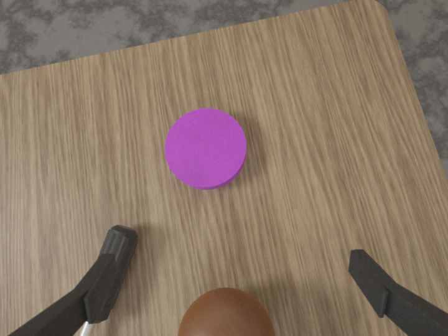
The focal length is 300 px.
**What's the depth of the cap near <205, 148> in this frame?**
roughly 21.4 cm

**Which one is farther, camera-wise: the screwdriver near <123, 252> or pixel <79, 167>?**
pixel <79, 167>

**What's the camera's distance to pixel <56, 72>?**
roughly 25.3 cm

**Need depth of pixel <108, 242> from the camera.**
roughly 19.8 cm

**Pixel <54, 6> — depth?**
roughly 26.8 cm

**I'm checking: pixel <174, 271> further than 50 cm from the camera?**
no

